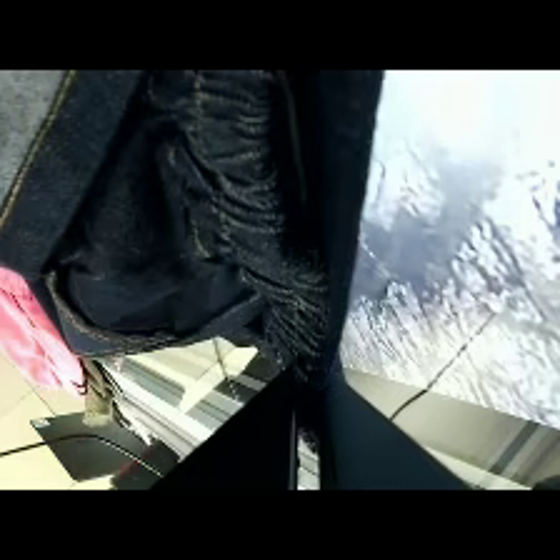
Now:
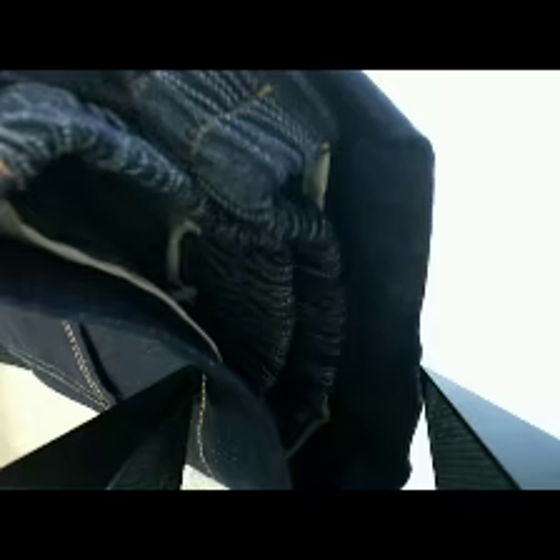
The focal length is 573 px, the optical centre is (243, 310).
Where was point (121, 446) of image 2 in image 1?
on the gripper
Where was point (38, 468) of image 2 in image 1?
on the gripper
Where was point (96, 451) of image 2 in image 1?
on the gripper
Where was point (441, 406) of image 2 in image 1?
on the gripper
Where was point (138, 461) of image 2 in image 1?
on the gripper
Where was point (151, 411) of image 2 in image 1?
on the gripper
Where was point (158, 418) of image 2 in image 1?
on the gripper
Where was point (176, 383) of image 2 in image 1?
on the gripper
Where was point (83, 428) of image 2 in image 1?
on the gripper
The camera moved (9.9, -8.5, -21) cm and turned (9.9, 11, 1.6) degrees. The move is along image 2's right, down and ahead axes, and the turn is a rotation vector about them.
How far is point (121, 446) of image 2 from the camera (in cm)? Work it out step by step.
Same point in image 1: it moves with the camera, so can't triangulate
Depth by eye: about 11.4 cm
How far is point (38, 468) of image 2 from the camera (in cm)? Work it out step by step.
Same point in image 1: it moves with the camera, so can't triangulate
Depth by eye: about 10.4 cm
